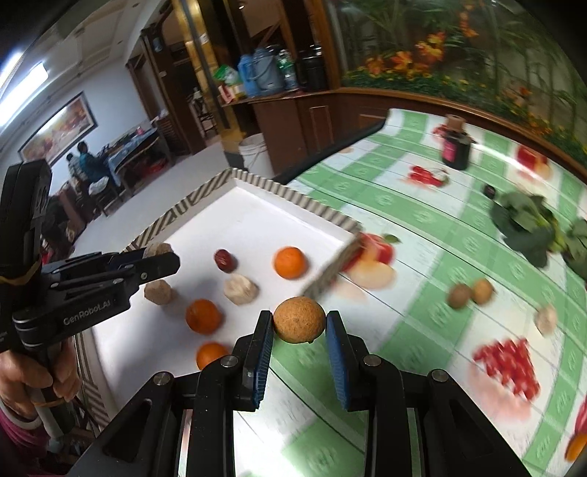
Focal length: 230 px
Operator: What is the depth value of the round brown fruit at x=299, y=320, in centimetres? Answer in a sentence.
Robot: From the lens, the round brown fruit at x=299, y=320 is about 11 centimetres away.
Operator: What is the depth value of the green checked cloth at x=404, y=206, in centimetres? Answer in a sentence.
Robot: From the lens, the green checked cloth at x=404, y=206 is about 26 centimetres away.
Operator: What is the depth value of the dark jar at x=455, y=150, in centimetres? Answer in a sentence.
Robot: From the lens, the dark jar at x=455, y=150 is about 27 centimetres away.
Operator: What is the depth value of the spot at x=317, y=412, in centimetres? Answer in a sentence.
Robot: From the lens, the spot at x=317, y=412 is about 14 centimetres away.
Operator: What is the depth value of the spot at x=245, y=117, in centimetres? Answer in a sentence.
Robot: From the lens, the spot at x=245, y=117 is about 166 centimetres away.
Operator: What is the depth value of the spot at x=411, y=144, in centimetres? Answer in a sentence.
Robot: From the lens, the spot at x=411, y=144 is about 37 centimetres away.
